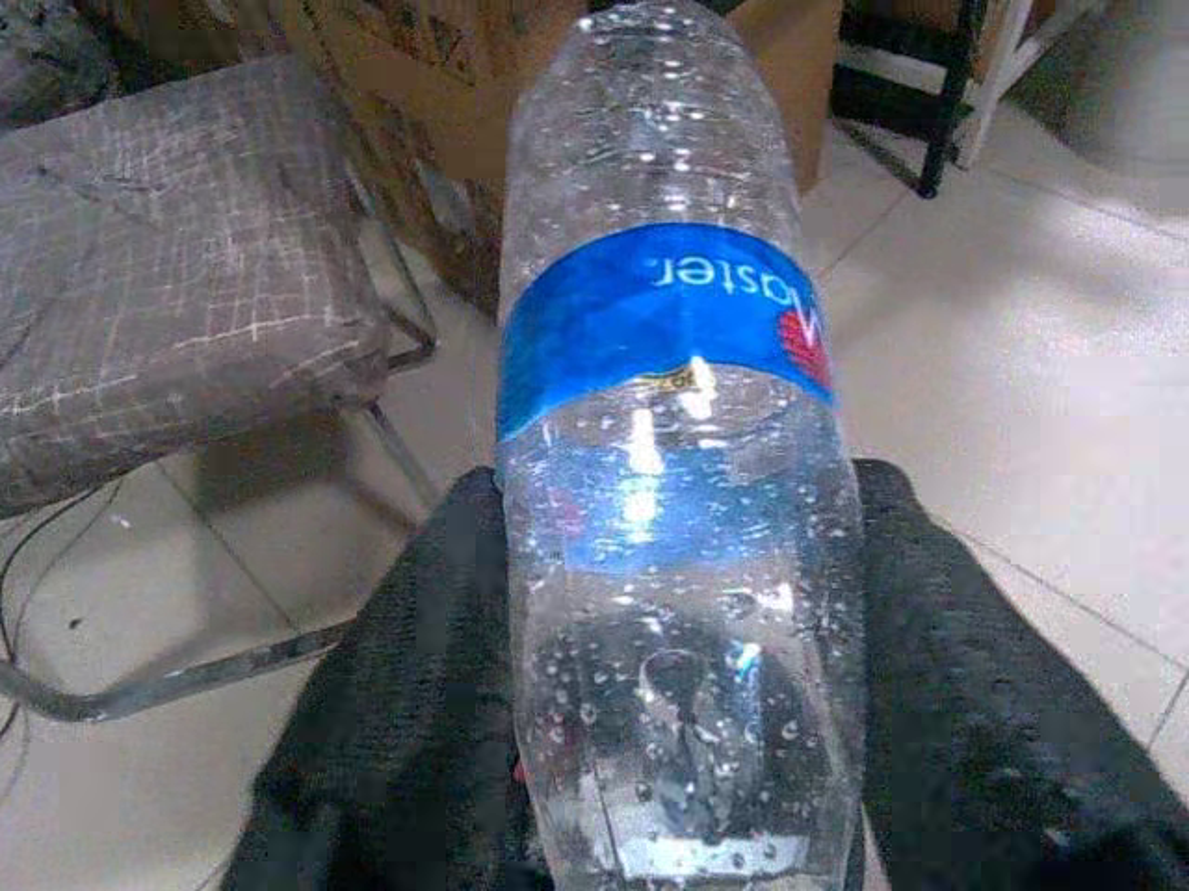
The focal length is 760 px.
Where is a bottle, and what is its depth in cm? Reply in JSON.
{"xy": [673, 464], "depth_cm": 7.6}
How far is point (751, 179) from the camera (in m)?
0.102
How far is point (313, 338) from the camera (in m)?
0.444
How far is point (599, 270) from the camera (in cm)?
8.9
